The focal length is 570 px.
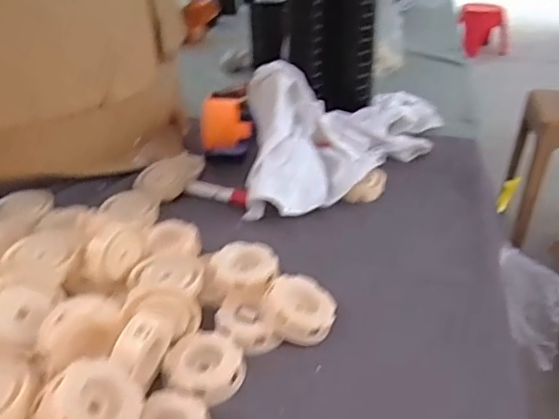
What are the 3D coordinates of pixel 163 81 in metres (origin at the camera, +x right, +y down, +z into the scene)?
(-0.159, -0.175, 0.784)

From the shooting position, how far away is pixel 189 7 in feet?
4.35

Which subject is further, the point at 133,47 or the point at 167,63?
the point at 167,63

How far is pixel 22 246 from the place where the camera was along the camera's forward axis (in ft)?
1.81

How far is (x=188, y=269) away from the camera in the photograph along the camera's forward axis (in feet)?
1.82

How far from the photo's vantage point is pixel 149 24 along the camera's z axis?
0.72 meters

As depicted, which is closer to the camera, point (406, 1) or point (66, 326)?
point (66, 326)

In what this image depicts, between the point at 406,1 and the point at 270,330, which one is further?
the point at 406,1

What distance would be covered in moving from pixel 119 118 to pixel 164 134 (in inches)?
3.07

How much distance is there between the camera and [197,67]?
1.14 meters

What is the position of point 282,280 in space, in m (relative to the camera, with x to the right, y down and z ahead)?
(0.003, 0.066, 0.535)

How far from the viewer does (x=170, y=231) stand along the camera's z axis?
600mm

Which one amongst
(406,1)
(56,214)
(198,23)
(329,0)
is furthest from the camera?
(198,23)

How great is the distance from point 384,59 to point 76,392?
3.156ft

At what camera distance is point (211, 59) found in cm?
120.9

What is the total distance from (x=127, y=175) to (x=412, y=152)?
0.40 metres

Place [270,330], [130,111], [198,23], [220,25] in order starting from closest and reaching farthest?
1. [270,330]
2. [130,111]
3. [198,23]
4. [220,25]

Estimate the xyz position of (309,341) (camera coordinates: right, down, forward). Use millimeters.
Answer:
(26, 116, 505)

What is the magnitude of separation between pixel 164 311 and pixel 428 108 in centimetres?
58.0

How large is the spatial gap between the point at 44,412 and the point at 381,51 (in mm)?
965

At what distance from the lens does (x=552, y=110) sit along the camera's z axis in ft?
5.28

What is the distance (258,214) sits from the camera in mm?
680

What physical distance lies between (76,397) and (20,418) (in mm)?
39
